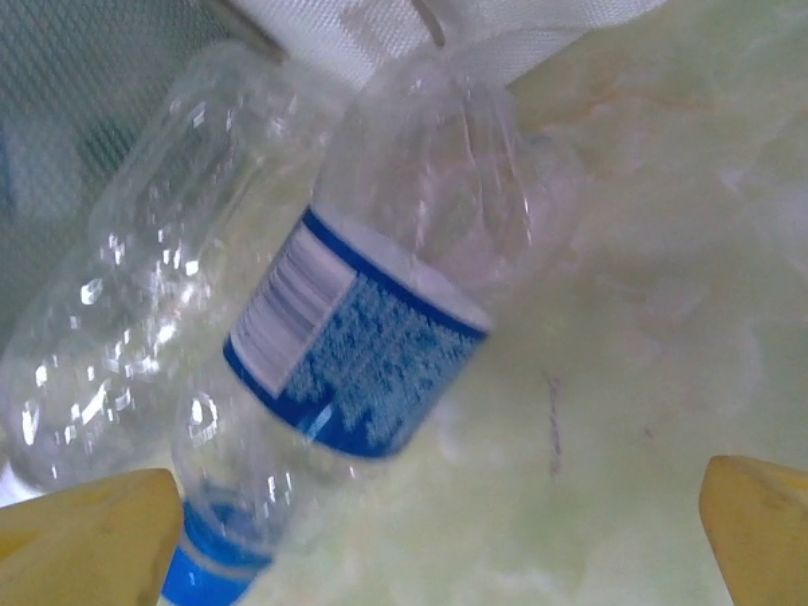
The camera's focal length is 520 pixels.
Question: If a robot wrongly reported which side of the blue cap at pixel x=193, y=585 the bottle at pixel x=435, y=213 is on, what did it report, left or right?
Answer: left

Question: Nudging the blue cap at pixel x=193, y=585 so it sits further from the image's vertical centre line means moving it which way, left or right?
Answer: left

